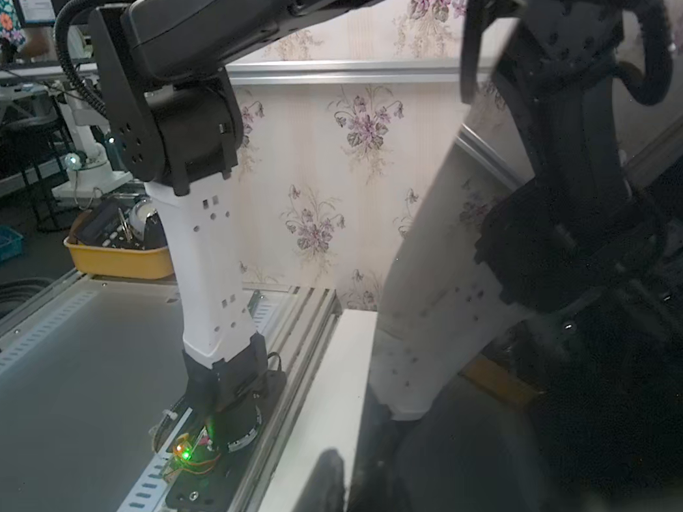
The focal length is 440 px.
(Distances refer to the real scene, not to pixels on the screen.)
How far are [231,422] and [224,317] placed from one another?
0.441 ft

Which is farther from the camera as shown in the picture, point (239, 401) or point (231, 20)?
point (239, 401)

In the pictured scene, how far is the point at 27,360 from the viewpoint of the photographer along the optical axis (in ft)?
2.496

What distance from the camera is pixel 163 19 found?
31.2 centimetres

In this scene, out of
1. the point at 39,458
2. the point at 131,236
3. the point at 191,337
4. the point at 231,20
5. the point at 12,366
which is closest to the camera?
the point at 231,20

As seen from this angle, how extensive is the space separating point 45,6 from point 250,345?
0.676m

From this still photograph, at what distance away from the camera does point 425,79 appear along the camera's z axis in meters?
0.606

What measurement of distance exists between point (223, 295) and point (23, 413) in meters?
0.390

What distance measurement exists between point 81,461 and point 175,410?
115 millimetres

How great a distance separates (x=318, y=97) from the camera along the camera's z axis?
69.5 cm

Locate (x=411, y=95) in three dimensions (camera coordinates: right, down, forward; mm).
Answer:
(110, -234, 657)

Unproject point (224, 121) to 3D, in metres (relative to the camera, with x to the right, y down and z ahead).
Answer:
(-0.106, -0.117, 0.407)

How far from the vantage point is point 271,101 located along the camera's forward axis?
71.7 cm

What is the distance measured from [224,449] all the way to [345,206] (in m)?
0.396

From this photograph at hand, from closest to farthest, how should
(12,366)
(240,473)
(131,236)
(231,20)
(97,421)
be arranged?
(231,20) → (240,473) → (97,421) → (12,366) → (131,236)

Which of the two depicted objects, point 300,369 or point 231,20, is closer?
point 231,20

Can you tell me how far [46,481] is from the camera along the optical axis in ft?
1.879

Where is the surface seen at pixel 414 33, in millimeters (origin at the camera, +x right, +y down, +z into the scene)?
(109, -306, 615)

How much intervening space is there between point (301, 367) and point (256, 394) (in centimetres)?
7.9

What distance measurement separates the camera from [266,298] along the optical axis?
0.852 metres

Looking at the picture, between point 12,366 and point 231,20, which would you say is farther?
point 12,366

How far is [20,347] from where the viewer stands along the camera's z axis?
2.599 feet

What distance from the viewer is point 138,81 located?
0.352m
